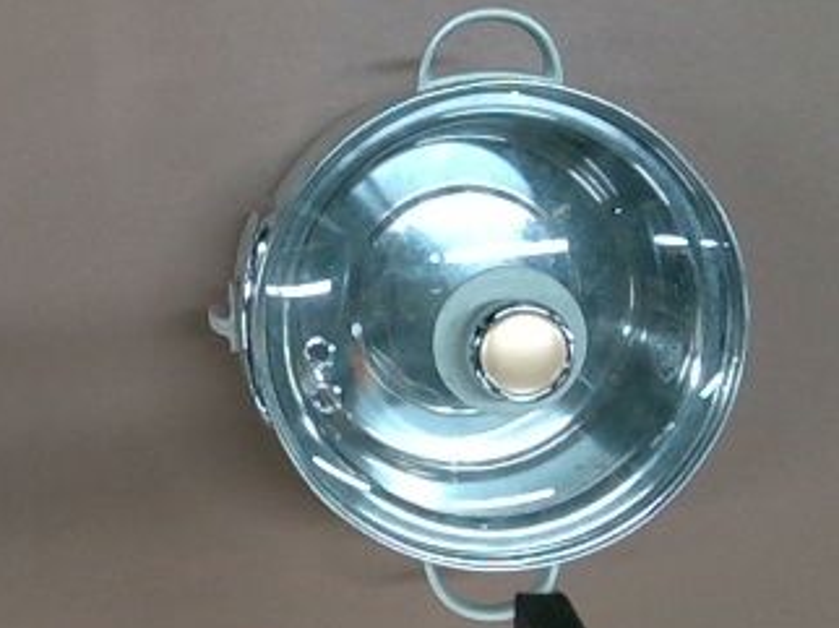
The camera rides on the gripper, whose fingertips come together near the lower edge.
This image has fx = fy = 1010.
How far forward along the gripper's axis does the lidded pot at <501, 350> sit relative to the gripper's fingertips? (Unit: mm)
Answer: 274mm
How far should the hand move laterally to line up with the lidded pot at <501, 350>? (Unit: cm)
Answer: 10.7cm to the right
